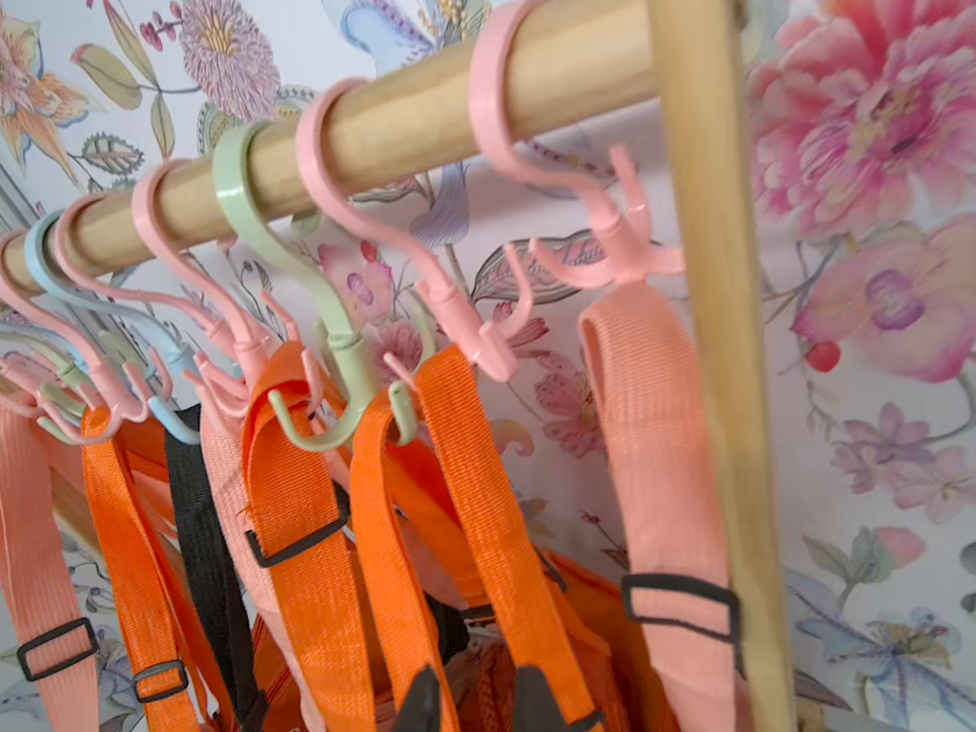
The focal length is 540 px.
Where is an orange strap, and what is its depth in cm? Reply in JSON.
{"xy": [452, 405], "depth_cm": 22.2}
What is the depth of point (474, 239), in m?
0.421
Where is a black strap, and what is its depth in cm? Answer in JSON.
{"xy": [205, 552], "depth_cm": 33.8}
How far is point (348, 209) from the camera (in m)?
0.178
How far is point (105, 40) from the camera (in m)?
0.479
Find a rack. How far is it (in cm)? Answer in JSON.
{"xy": [634, 39], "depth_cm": 12.8}
